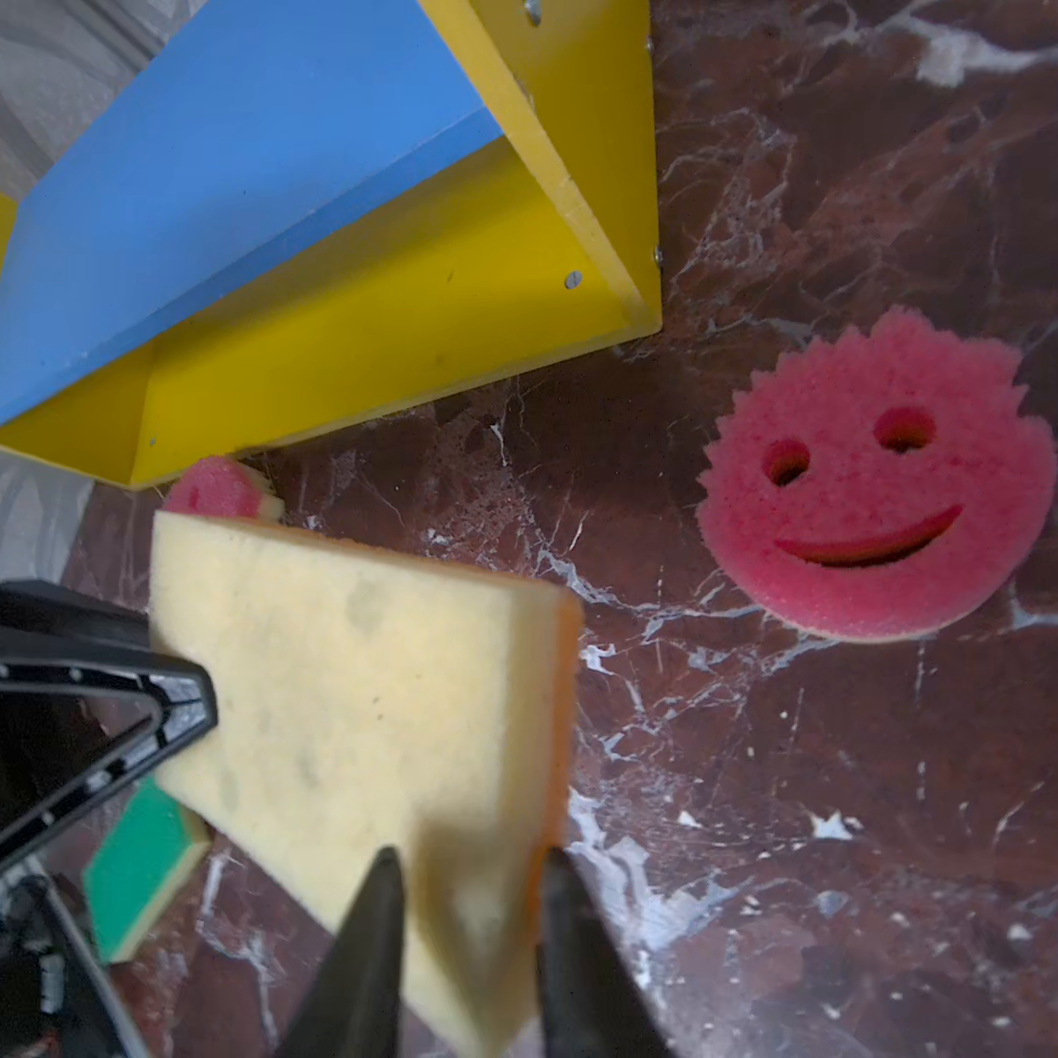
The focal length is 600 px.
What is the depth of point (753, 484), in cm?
21.8
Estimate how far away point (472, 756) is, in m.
0.087
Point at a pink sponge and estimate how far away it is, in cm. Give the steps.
Position in the image: (882, 468)
Endpoints: (818, 342), (938, 626)
Size in the image = sqrt((938 - 818)^2 + (626 - 342)^2) = 308 px
True size ≈ 9.9 cm
Depth = focal length * true size / size in the image = 600 * 9.9 / 308 = 19.3 cm
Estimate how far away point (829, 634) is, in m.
0.206
